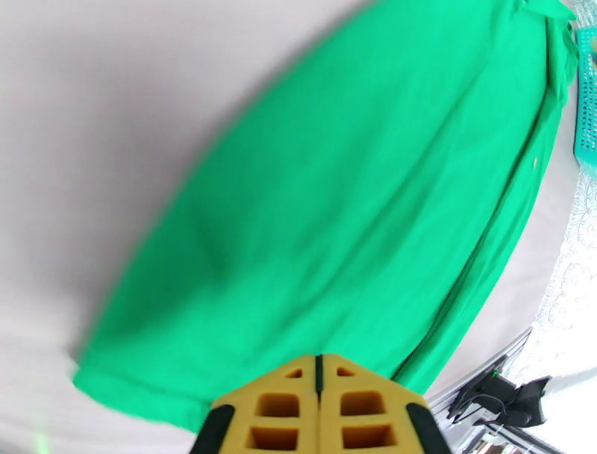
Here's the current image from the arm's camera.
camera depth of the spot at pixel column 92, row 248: 86 millimeters
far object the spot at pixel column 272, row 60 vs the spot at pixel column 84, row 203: The spot at pixel column 272, row 60
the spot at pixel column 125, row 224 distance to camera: 91 millimeters
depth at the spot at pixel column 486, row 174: 203 millimeters
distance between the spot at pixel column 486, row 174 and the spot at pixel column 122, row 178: 226 millimeters
